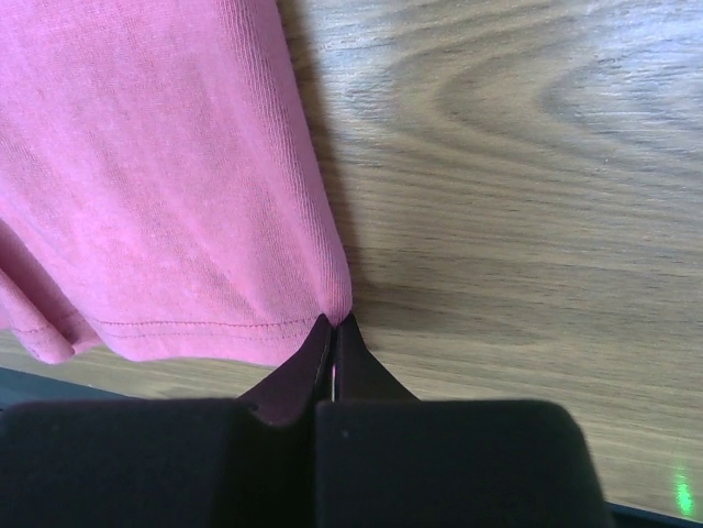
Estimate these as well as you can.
The depth of the surface at (180,450) is 3.2 cm.
The scene depth at the surface at (144,106) is 10.7 cm.
As the crow flies, the surface at (394,391) to the surface at (58,196) is 12.6 cm.
The distance between the lens and the surface at (58,196) is 13.8 cm.
